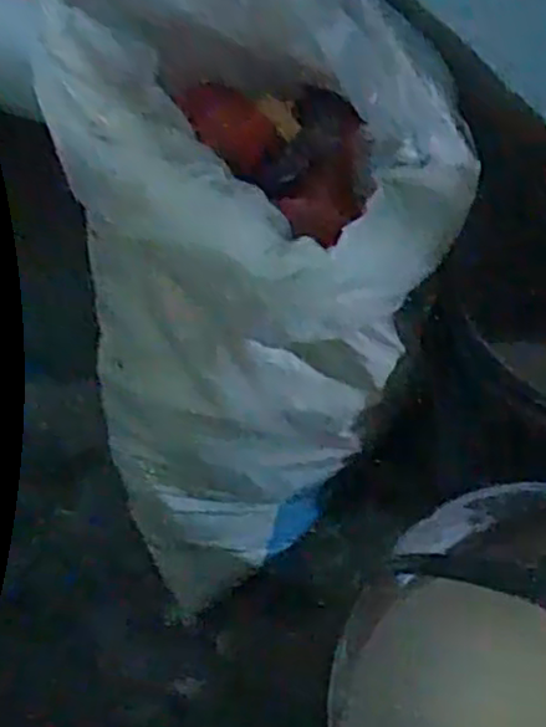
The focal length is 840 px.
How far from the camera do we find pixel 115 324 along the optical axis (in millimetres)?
851

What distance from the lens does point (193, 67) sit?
78.5 cm

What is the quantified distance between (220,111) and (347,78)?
0.423 feet

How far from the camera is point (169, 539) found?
964 mm

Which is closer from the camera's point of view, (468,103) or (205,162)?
(205,162)

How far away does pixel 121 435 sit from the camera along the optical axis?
91.5 centimetres

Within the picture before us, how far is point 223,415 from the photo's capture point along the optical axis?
78.7 centimetres

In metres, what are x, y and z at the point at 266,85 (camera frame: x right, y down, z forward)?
(-0.006, -0.272, 0.803)

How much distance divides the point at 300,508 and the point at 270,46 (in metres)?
0.490

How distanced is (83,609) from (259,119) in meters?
0.572

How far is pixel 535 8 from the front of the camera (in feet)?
2.388

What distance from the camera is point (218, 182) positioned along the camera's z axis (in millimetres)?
644

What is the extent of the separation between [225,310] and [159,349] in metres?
0.219

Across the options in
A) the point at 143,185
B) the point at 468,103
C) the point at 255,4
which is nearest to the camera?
the point at 143,185

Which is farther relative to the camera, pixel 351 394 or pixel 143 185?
pixel 351 394

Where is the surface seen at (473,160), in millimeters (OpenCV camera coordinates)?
(183, -185, 746)

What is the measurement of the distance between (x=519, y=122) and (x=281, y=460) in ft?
1.394

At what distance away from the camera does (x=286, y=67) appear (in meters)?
0.791

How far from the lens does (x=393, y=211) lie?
2.168 feet

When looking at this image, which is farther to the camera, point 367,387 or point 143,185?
point 367,387

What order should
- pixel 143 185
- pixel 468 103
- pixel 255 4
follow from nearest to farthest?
pixel 143 185, pixel 255 4, pixel 468 103

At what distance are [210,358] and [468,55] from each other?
15.18 inches

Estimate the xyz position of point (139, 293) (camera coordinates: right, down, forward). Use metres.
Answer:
(-0.129, -0.068, 0.819)
